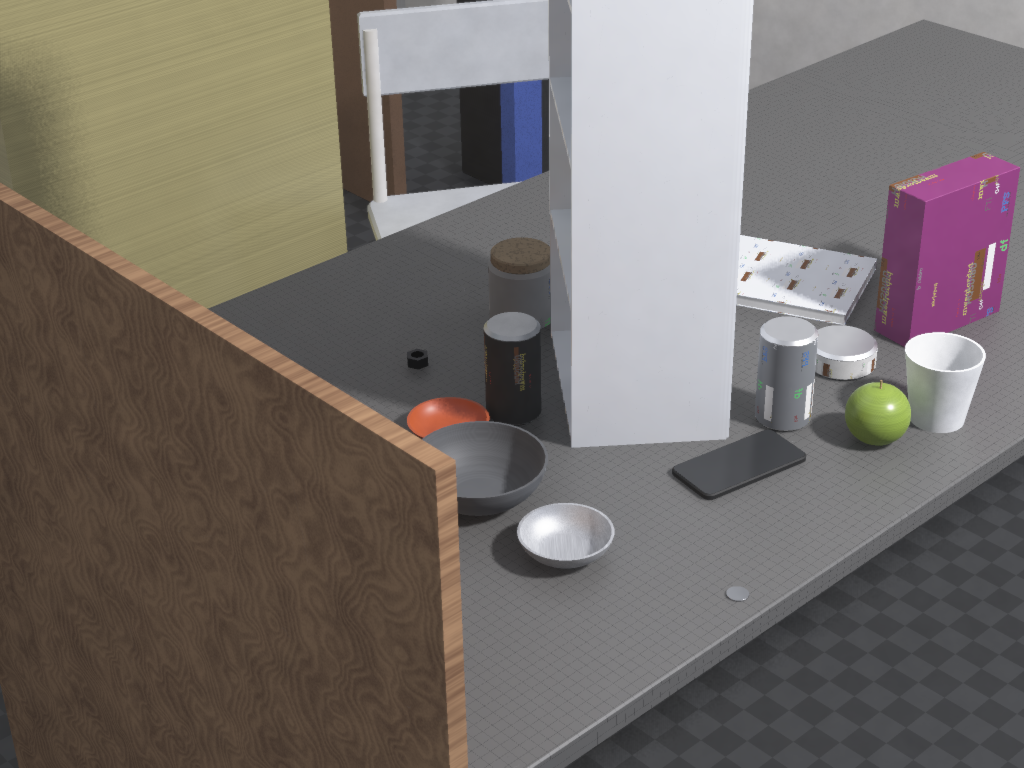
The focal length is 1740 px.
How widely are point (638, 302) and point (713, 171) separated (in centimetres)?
17.2

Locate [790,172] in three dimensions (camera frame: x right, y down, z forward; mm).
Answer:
(425, -323, 2650)

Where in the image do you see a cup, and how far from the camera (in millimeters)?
[941,379], 1973 millimeters

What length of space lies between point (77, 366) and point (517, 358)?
1.681ft

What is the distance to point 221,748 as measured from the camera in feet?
5.991

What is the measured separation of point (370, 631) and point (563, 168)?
811 mm

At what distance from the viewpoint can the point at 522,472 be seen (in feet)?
6.373

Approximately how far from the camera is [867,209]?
2.535 metres

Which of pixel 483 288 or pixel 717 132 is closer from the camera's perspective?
pixel 717 132

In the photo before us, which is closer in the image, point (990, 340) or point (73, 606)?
point (73, 606)

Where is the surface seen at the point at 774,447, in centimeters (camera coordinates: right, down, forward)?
(30.0, 7.3, 198.8)

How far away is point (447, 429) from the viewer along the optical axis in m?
1.958

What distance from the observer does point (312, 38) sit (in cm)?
324.1

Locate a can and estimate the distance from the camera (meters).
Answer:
[513,368], 2.006 meters

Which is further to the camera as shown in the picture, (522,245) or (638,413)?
(522,245)

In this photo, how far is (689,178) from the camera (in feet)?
6.048

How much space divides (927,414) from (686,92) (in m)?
0.502

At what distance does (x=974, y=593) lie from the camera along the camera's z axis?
3135mm

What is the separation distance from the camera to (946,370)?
2.054 meters
